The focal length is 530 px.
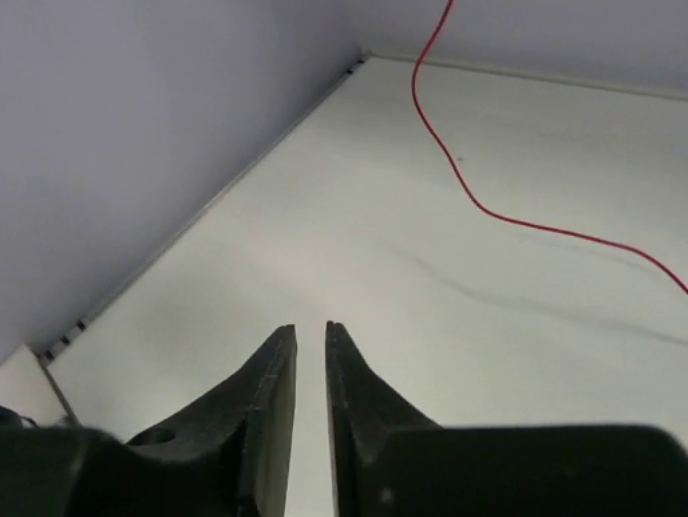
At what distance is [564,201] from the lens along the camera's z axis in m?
0.553

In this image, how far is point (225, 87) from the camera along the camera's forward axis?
807mm

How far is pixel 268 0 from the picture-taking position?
0.800m

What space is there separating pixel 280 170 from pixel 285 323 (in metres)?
0.285

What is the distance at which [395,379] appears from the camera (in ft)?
1.635

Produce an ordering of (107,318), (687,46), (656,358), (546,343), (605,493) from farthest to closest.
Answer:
1. (107,318)
2. (687,46)
3. (546,343)
4. (656,358)
5. (605,493)

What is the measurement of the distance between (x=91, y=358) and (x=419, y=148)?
0.514m

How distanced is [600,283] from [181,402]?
1.462 feet

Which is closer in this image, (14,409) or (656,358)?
(656,358)

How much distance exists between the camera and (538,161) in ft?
1.975

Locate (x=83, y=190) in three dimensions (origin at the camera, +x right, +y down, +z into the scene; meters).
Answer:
(-0.365, -0.095, 0.729)

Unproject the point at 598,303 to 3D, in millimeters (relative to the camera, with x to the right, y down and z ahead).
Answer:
(224, 40, 469)

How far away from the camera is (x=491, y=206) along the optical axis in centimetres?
58.7

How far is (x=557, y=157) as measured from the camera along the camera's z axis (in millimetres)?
596

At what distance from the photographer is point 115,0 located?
669mm

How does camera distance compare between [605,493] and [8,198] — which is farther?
[8,198]

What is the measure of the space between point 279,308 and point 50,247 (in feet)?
1.192
